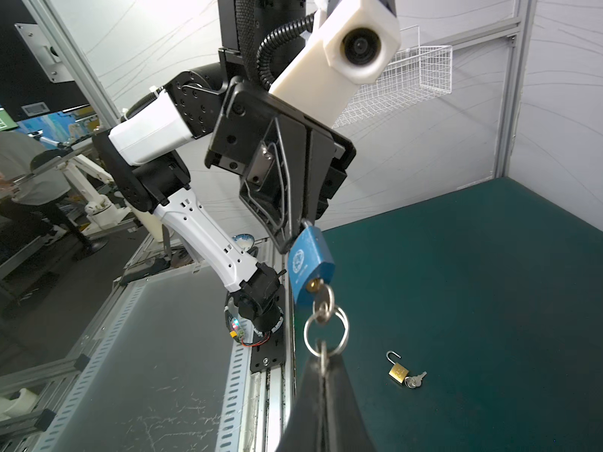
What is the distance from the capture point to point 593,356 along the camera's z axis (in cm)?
35.8

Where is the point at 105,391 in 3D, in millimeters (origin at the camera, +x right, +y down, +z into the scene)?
(-413, 329, 596)

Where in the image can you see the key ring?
[345, 338]

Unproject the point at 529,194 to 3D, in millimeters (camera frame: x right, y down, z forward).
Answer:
(651, -85, 664)

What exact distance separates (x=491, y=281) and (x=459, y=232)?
6.40 inches

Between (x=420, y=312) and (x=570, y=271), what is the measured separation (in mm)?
311

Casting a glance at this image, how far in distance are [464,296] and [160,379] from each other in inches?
25.65

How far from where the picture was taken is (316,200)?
147 mm

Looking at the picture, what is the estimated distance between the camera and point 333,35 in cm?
12.7

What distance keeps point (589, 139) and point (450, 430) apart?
2.080 ft

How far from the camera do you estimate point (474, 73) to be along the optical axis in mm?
629

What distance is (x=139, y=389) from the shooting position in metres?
0.573

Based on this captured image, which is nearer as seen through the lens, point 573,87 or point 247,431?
point 247,431

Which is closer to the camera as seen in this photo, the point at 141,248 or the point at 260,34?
the point at 260,34

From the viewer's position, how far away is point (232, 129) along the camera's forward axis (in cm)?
16.9

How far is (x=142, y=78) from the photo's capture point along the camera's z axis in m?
0.620

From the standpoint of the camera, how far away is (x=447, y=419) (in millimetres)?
365

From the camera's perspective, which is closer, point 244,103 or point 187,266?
point 244,103
